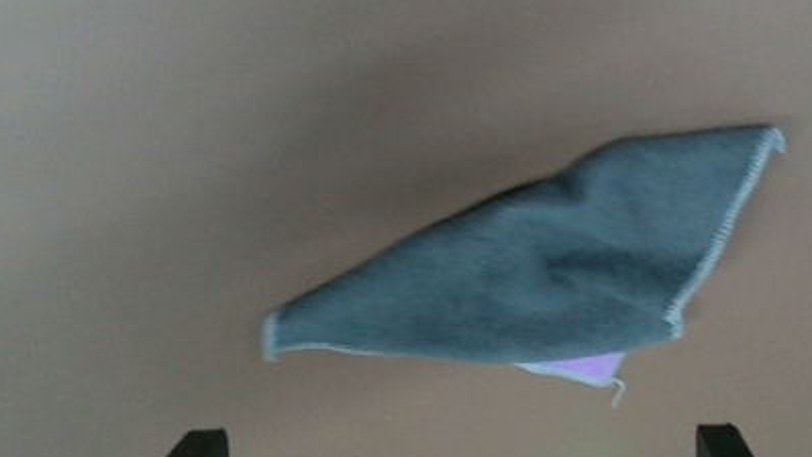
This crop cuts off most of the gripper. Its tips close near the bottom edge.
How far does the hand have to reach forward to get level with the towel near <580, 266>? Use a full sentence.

In the gripper's forward direction, the gap from the tips to the towel near <580, 266> measures 27.5cm.

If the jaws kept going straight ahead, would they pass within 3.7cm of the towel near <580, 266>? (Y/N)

N

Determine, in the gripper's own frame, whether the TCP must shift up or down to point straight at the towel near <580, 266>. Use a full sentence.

To aim directly at the towel near <580, 266>, the end effector must shift, in its own frame, down.

